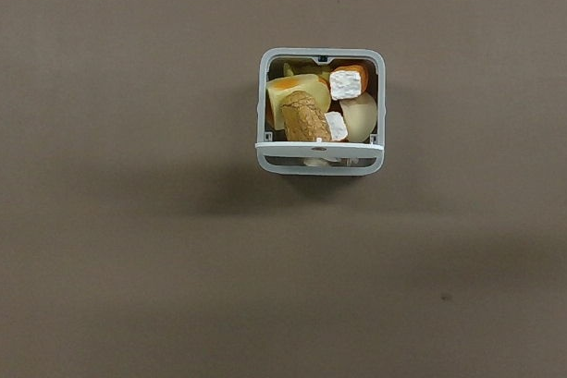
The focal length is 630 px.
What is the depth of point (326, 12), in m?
0.898
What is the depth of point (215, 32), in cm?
89.7
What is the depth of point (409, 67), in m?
0.895
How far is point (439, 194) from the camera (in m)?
0.865
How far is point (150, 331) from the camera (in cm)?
84.3
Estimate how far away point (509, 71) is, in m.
0.893
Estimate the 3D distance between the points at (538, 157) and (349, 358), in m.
0.376
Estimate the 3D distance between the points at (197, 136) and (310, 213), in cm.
19.0
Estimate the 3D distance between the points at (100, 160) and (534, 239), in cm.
60.2
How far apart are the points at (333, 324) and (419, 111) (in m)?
0.312
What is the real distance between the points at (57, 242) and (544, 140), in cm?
67.7
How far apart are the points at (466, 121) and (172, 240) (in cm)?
43.4
